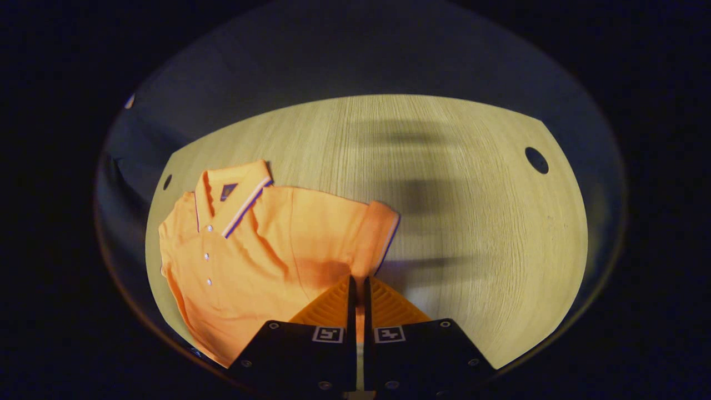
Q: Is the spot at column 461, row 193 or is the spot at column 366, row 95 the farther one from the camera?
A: The spot at column 366, row 95
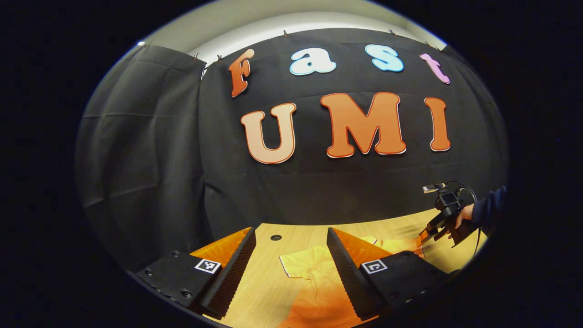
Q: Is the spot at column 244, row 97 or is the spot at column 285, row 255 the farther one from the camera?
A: The spot at column 244, row 97
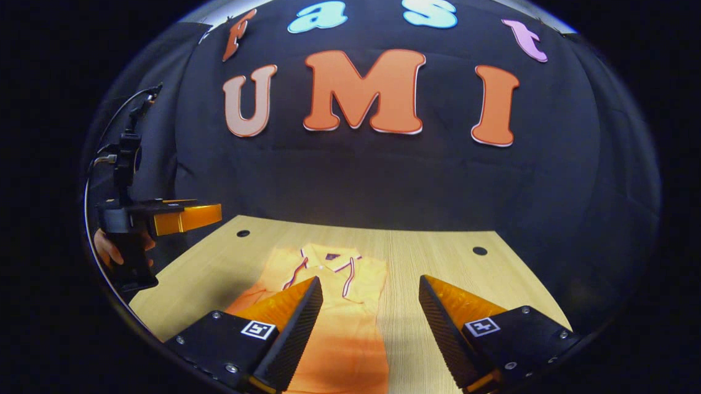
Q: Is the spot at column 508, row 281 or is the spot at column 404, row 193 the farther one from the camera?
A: The spot at column 404, row 193
